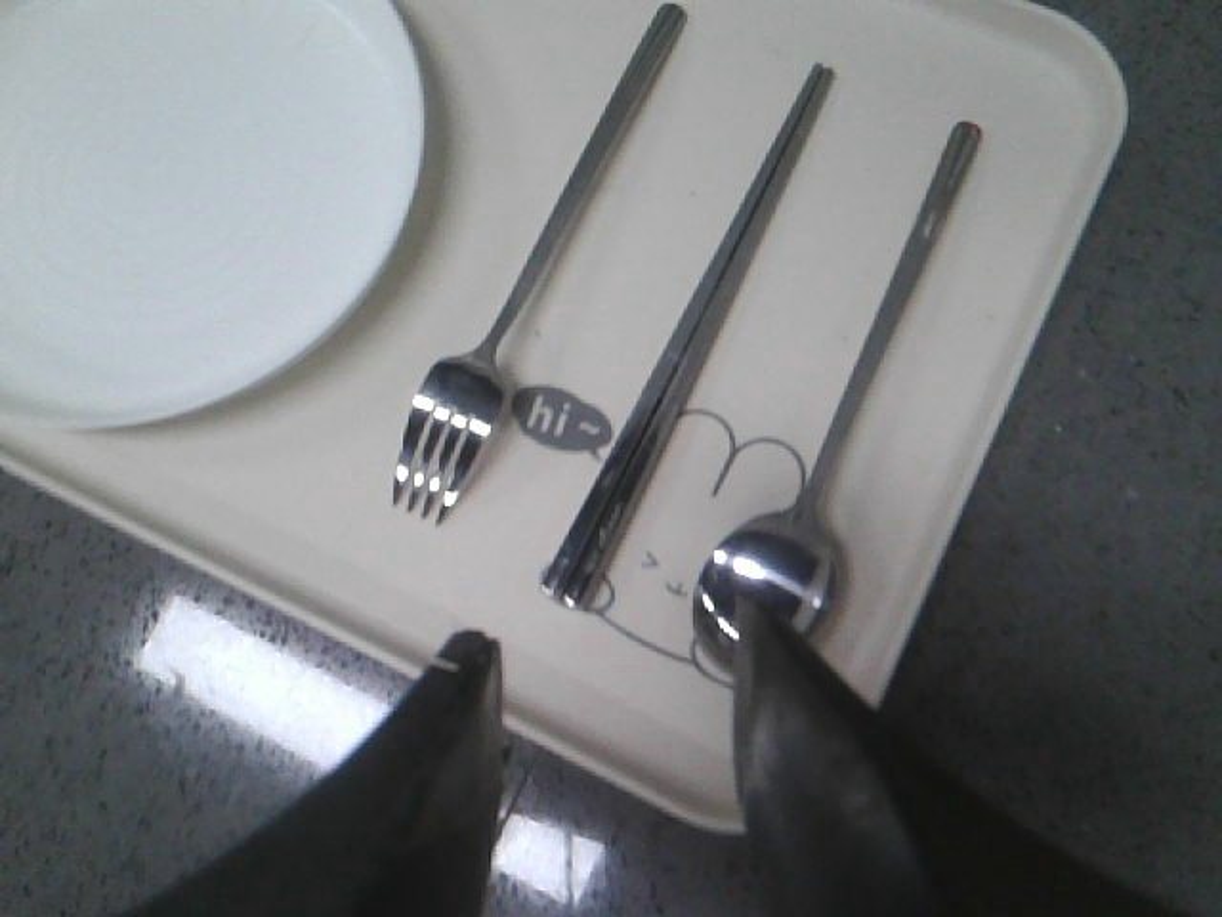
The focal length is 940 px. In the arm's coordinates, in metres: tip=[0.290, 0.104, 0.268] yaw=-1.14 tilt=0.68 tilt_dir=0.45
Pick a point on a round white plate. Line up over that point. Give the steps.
Round white plate: at (210, 157)
Where the gripper would land: (638, 726)
Offset right in the image ≈ -0.130 m
Offset up in the image ≈ 0.176 m
Image right, in the arm's axes = (cos(yaw), sin(yaw)) = (cos(-1.14), sin(-1.14)) = (0.418, -0.909)
Image up, in the arm's axes = (-sin(yaw), cos(yaw)) = (0.909, 0.418)
Move = offset right × image right + offset up × image up = -0.130 × (0.418, -0.909) + 0.176 × (0.909, 0.418) = (0.106, 0.192) m
New position = tip + move = (0.290, 0.104) + (0.106, 0.192) = (0.396, 0.296) m
Length of the move = √(0.106² + 0.192²) = 0.219 m
Lined up before moving (within 0.02 m)? 0.219 ≥ 0.02, so no
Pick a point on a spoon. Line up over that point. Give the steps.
Spoon: at (778, 564)
Where the gripper would land: (638, 726)
Offset right in the image ≈ 0.039 m
Offset up in the image ≈ 0.040 m
Image right, in the arm's axes = (cos(yaw), sin(yaw)) = (cos(-1.14), sin(-1.14)) = (0.418, -0.909)
Image up, in the arm's axes = (-sin(yaw), cos(yaw)) = (0.909, 0.418)
Move = offset right × image right + offset up × image up = 0.039 × (0.418, -0.909) + 0.040 × (0.909, 0.418) = (0.053, -0.019) m
New position = tip + move = (0.290, 0.104) + (0.053, -0.019) = (0.343, 0.085) m
Length of the move = √(0.053² + (-0.019)²) = 0.056 m
Lined up before moving (within 0.02 m)? 0.056 ≥ 0.02, so no
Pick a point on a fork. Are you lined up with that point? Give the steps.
Fork: at (461, 400)
Where the gripper would land: (638, 726)
Offset right in the image ≈ -0.047 m
Offset up in the image ≈ 0.089 m
Image right, in the arm's axes = (cos(yaw), sin(yaw)) = (cos(-1.14), sin(-1.14)) = (0.418, -0.909)
Image up, in the arm's axes = (-sin(yaw), cos(yaw)) = (0.909, 0.418)
Move = offset right × image right + offset up × image up = -0.047 × (0.418, -0.909) + 0.089 × (0.909, 0.418) = (0.061, 0.080) m
New position = tip + move = (0.290, 0.104) + (0.061, 0.080) = (0.351, 0.184) m
Length of the move = √(0.061² + 0.080²) = 0.101 m
Lined up (within 0.02 m)? 0.101 ≥ 0.02, so no
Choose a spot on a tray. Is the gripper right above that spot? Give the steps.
Tray: at (264, 486)
Where the gripper would land: (638, 726)
Offset right in the image ≈ -0.108 m
Offset up in the image ≈ 0.069 m
Image right, in the arm's axes = (cos(yaw), sin(yaw)) = (cos(-1.14), sin(-1.14)) = (0.418, -0.909)
Image up, in the arm's axes = (-sin(yaw), cos(yaw)) = (0.909, 0.418)
Move = offset right × image right + offset up × image up = -0.108 × (0.418, -0.909) + 0.069 × (0.909, 0.418) = (0.018, 0.127) m
New position = tip + move = (0.290, 0.104) + (0.018, 0.127) = (0.308, 0.231) m
Length of the move = √(0.018² + 0.127²) = 0.128 m
Lined up (within 0.02 m)? 0.128 ≥ 0.02, so no
